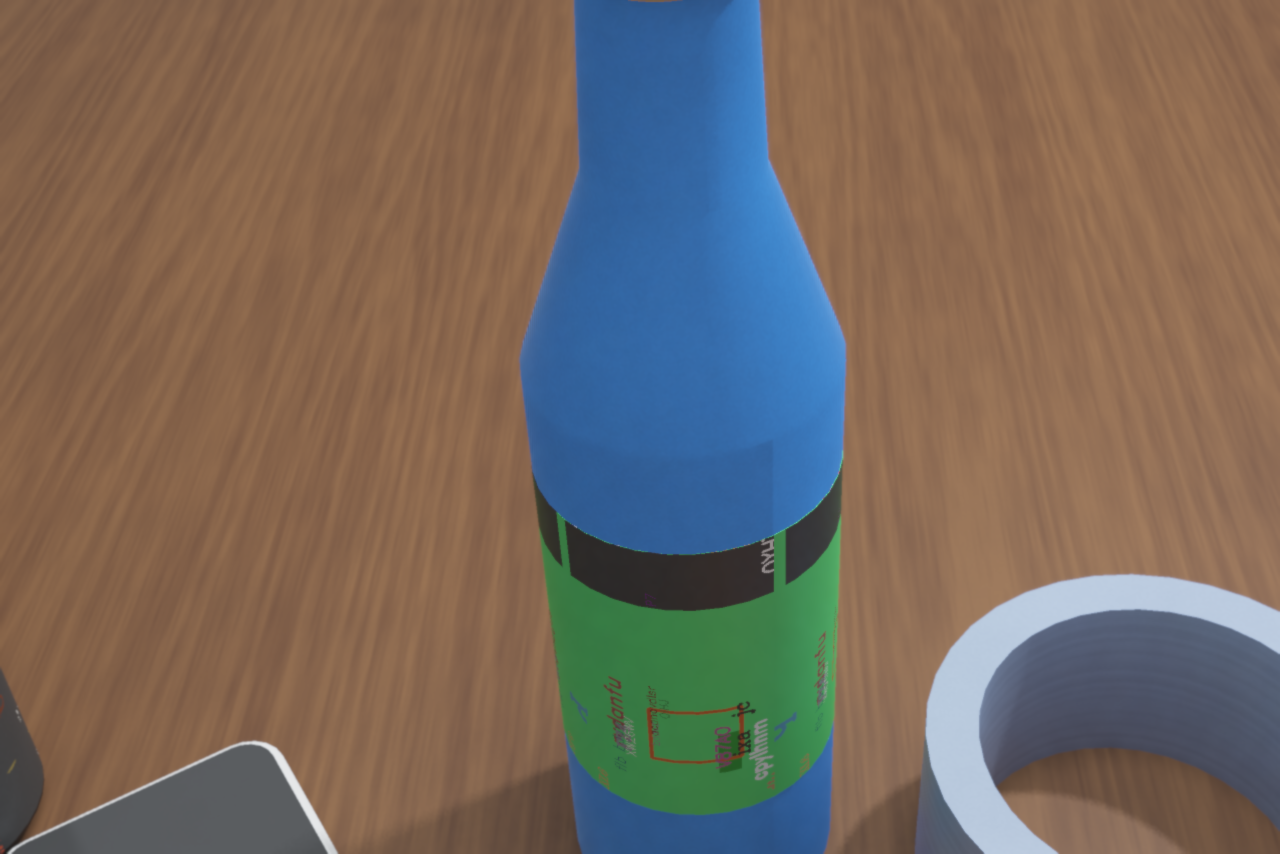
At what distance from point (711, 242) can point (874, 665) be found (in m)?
0.19

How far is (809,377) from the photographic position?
0.29m

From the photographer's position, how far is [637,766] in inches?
13.40

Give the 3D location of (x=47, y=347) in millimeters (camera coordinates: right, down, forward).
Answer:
(-197, -26, 555)

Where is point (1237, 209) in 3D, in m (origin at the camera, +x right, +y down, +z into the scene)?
(0.209, -0.076, 0.582)

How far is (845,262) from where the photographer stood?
0.57 meters

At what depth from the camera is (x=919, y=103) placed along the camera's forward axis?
651 mm

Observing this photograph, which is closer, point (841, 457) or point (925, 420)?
point (841, 457)

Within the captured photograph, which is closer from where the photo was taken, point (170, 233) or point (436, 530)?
point (436, 530)

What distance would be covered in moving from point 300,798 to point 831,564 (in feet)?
0.49

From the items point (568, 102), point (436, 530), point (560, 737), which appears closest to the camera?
point (560, 737)

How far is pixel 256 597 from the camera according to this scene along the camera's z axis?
45.9cm

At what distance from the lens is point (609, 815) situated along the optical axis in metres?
0.36

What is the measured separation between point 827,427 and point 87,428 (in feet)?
0.99

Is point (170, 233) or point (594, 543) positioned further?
point (170, 233)

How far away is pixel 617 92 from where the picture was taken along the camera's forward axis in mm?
259

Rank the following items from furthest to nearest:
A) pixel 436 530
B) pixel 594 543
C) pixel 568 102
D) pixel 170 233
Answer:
pixel 568 102 → pixel 170 233 → pixel 436 530 → pixel 594 543

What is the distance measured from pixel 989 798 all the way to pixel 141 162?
1.460 ft

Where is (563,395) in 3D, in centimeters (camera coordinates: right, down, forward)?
(-1.3, -0.5, 28.9)

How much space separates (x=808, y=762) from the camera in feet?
1.15

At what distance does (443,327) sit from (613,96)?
299 millimetres

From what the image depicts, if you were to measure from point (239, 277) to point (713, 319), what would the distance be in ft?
1.12

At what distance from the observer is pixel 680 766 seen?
33.6 centimetres
